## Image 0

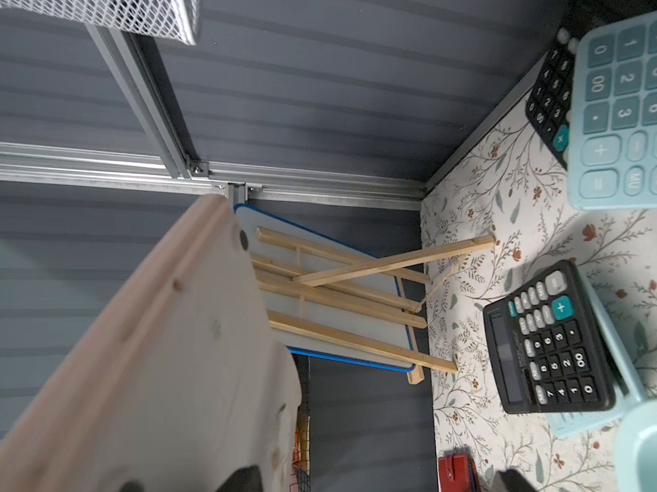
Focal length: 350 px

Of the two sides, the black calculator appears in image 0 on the right.
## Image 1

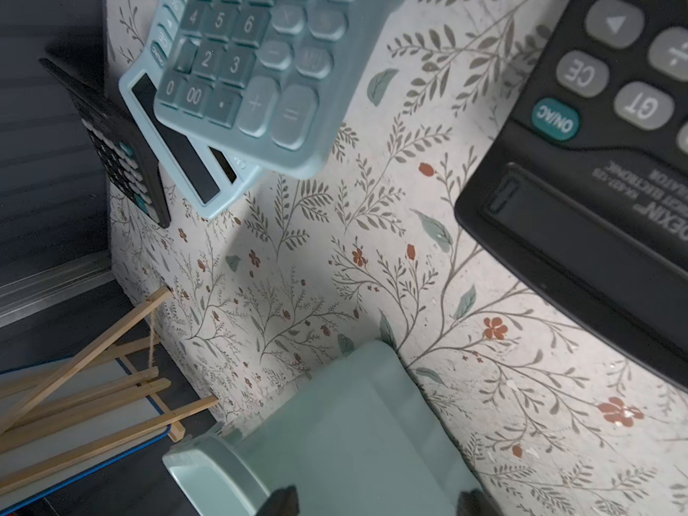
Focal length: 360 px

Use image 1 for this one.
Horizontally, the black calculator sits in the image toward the right.
